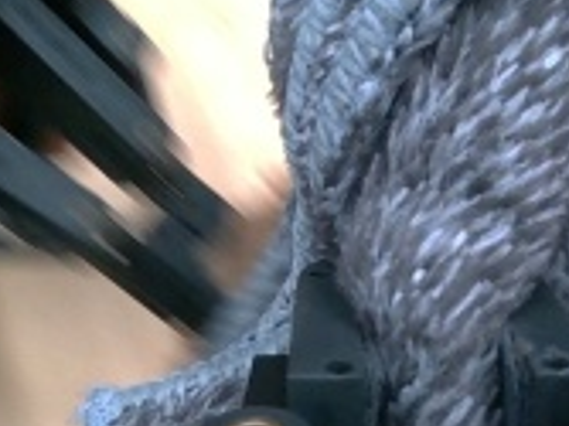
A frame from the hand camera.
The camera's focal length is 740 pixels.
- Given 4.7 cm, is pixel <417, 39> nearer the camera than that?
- No.
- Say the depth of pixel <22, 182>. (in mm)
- About 150 mm from the camera.
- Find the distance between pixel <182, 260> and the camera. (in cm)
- Looks like 16.4 cm.
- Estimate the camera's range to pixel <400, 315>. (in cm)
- I'd estimate 8.5 cm.
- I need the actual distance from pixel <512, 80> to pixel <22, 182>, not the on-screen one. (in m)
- Around 0.101 m.
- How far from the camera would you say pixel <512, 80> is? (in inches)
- 3.4 in from the camera.
